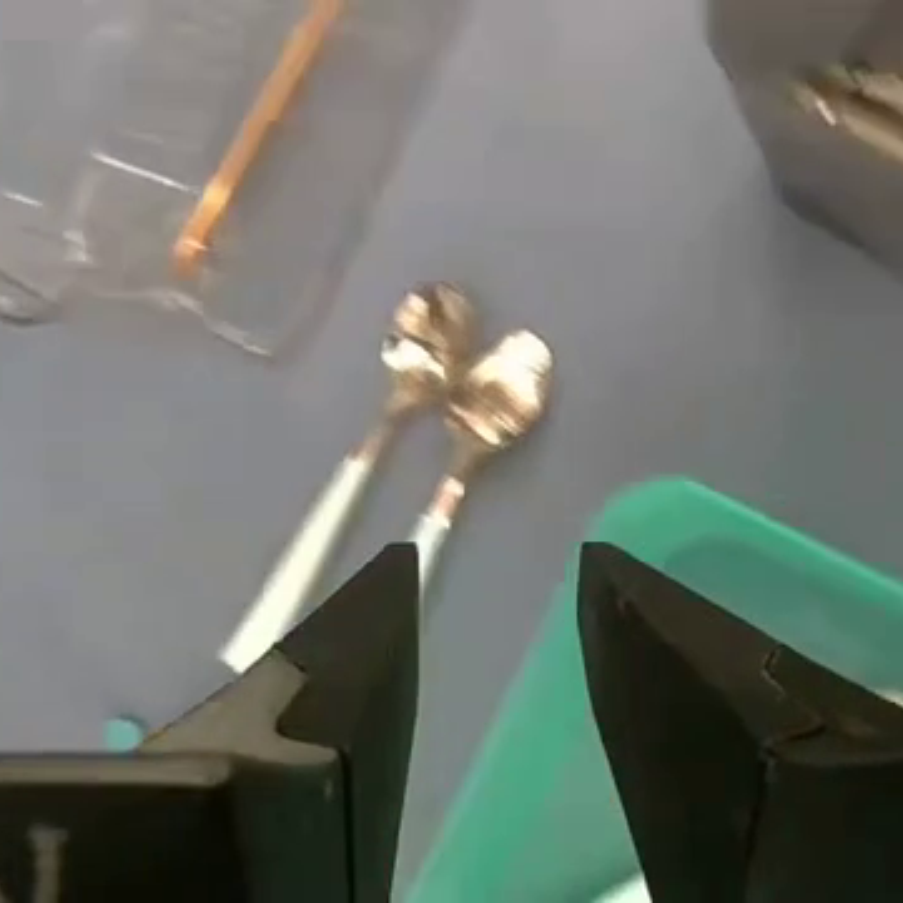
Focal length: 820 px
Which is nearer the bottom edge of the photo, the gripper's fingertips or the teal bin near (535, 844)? the teal bin near (535, 844)
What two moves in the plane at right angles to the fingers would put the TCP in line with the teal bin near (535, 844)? right: 1.9 centimeters; down: 14.9 centimeters
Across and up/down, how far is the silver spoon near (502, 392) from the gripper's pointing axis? right: 1.0 centimeters; down: 2.3 centimeters
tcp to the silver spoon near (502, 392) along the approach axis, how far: roughly 16.4 centimeters
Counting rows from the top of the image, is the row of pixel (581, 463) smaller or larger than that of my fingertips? smaller
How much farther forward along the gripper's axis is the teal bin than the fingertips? roughly 9.7 centimeters
